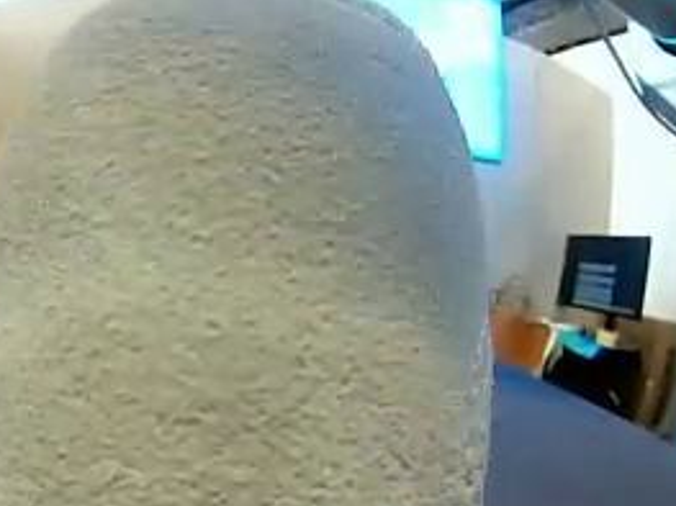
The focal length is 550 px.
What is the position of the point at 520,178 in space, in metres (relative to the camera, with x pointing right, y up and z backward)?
(0.880, 0.364, -2.473)

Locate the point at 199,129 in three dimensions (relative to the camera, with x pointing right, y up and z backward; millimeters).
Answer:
(-16, 15, -63)

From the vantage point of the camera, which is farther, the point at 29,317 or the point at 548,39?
the point at 548,39

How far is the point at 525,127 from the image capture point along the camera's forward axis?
2.49 meters

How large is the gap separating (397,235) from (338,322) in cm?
1.4

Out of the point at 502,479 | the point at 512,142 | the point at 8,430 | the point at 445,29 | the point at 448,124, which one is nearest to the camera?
the point at 8,430

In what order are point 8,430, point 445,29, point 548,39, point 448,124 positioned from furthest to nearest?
point 548,39 > point 445,29 > point 448,124 > point 8,430

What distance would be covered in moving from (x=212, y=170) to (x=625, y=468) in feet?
1.02

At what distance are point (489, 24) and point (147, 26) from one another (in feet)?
6.97

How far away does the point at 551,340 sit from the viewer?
179.1cm

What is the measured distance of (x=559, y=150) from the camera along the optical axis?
8.670 ft

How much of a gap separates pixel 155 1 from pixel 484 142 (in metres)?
1.99

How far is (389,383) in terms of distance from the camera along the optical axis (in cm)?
6.4

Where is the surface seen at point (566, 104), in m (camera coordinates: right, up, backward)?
(1.272, 0.810, -2.684)

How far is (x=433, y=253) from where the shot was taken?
0.232 feet

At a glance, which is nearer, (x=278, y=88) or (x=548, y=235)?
(x=278, y=88)

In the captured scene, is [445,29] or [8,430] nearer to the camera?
[8,430]

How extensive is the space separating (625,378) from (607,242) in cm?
62.3

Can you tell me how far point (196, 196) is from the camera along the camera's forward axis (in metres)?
0.06

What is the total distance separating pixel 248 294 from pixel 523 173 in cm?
261.7

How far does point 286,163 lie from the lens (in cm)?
6.5

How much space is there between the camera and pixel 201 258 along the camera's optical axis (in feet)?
0.20

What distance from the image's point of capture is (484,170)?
2334 millimetres
